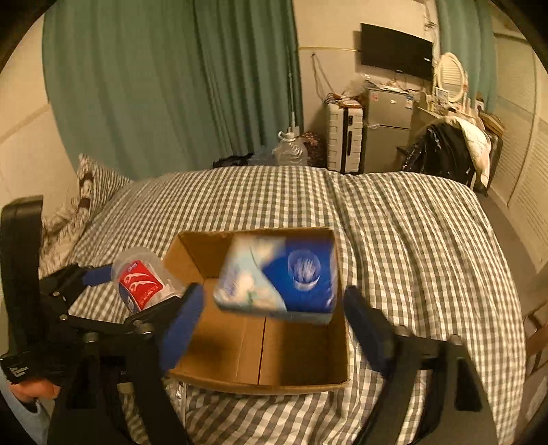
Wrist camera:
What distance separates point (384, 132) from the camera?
Estimated at 1191 millimeters.
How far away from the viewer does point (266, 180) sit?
It's 483 millimeters away.
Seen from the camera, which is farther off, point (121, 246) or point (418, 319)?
My answer is point (121, 246).
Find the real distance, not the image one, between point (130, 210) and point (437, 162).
My estimate is 1242 millimeters.
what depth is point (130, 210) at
The camera is 501 millimeters from point (130, 210).
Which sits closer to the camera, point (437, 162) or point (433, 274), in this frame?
The closer one is point (433, 274).
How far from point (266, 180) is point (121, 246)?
I'd say 391 millimeters.
